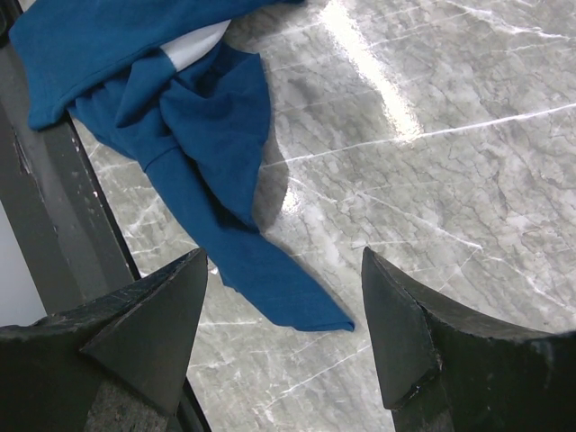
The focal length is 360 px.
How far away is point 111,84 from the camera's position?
312mm

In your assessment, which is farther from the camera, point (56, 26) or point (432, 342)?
point (56, 26)

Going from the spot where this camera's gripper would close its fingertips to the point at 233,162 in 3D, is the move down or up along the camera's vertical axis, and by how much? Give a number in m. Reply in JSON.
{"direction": "up", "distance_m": 0.057}

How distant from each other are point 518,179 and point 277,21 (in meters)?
0.219

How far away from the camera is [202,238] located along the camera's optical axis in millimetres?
262

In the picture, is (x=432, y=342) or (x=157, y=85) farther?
(x=157, y=85)

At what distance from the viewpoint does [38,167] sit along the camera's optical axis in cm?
36.7

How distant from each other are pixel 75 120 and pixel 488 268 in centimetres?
39.7

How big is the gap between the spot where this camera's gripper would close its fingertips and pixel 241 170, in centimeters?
13.0

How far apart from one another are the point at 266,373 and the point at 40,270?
0.866ft

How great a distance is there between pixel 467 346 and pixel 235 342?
26.9cm

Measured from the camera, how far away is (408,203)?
0.840 ft

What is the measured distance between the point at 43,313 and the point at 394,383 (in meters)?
0.398

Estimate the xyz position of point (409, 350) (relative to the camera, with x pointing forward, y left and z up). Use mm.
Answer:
(85, -27, -33)

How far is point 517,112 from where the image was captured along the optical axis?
235 mm

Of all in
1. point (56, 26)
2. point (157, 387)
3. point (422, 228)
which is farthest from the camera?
point (56, 26)

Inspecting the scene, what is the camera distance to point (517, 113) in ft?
0.770

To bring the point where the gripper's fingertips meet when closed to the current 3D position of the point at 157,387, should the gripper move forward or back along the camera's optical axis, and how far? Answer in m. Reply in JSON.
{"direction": "back", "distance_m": 0.053}

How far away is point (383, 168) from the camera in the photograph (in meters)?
0.262

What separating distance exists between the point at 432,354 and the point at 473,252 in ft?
0.646

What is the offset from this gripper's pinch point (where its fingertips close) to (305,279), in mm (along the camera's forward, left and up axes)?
(117, -13, -30)

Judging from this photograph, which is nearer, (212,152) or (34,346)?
(34,346)

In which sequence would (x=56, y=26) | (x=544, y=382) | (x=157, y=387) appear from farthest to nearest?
(x=56, y=26) → (x=157, y=387) → (x=544, y=382)

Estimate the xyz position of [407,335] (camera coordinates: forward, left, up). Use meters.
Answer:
(0.086, -0.027, -0.030)

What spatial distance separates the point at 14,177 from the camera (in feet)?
1.235

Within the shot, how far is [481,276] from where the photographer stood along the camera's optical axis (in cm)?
24.1

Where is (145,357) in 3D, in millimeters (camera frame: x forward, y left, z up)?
(89, 38, -36)
